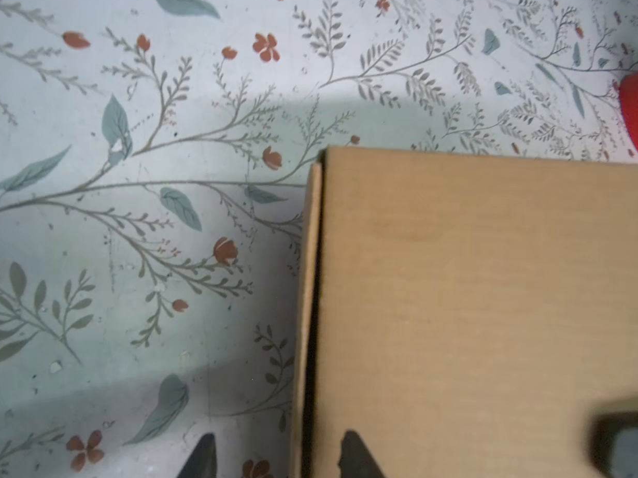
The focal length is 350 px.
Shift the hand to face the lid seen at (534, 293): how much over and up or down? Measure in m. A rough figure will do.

Right 0.08 meters; up 0.03 meters

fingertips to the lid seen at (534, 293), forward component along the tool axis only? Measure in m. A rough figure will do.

Roughly 0.03 meters

